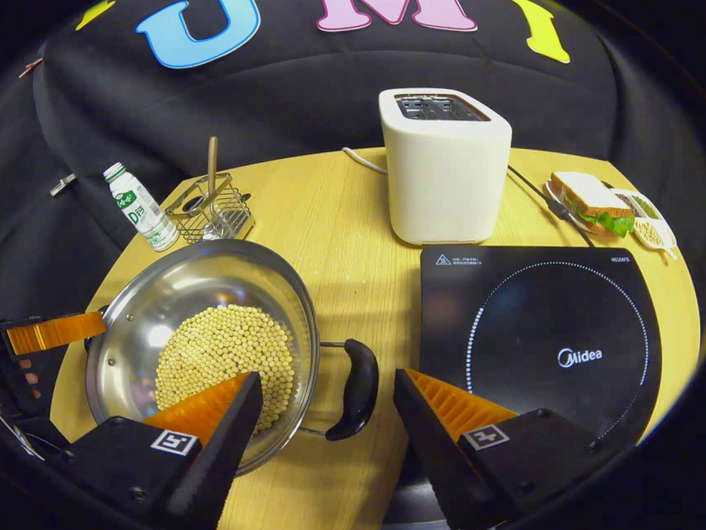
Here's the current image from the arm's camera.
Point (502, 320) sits nineteen centimetres from the camera.
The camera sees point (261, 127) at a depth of fifty-five centimetres.
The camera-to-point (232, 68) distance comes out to forty centimetres.
